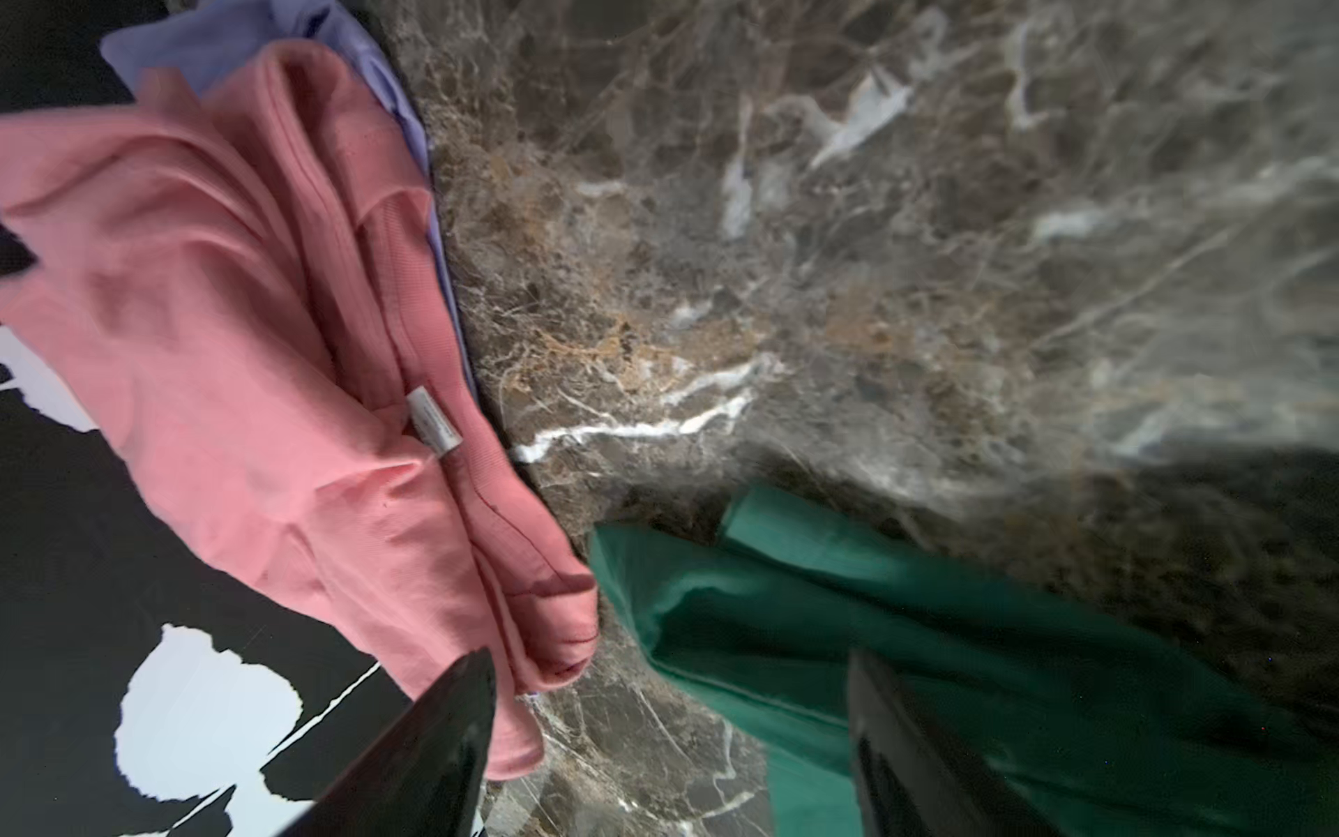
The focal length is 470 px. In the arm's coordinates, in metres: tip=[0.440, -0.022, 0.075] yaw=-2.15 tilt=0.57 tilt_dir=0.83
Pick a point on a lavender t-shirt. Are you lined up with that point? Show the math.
Lavender t-shirt: at (216, 35)
Going straight down, the gripper lands at: (738, 553)
Gap right in the picture ~ -0.202 m
Gap up in the picture ~ 0.135 m
Picture right, in the arm's axes = (cos(yaw), sin(yaw)) = (cos(-2.15), sin(-2.15)) = (-0.547, -0.837)
Picture up, in the arm's axes = (-sin(yaw), cos(yaw)) = (0.837, -0.547)
Move = gap right * picture right + gap up * picture up = -0.202 * (-0.547, -0.837) + 0.135 * (0.837, -0.547) = (0.223, 0.095) m
New position = tip + move = (0.440, -0.022) + (0.223, 0.095) = (0.663, 0.073) m
Distance to move = sqrt(0.223**2 + 0.095**2) = 0.242 m
Lined up (within 0.02 m)? 0.242 >= 0.02, so no
